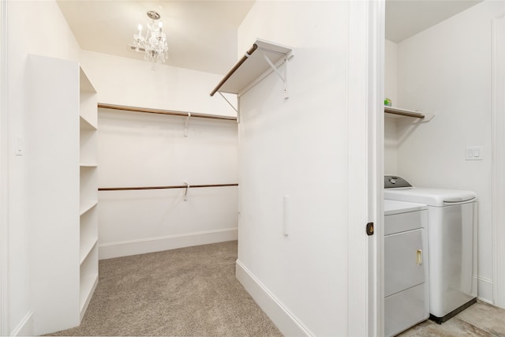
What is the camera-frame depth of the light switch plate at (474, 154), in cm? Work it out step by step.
Edge pixels: (464, 153), (482, 153)
True span across the line of sight: about 15.5 cm
Apparent span = 482 - 464 = 18 px
Focal length: about 220 px
Depth = focal length * true span / apparent span = 220 * 15.5 / 18 = 189.4 cm
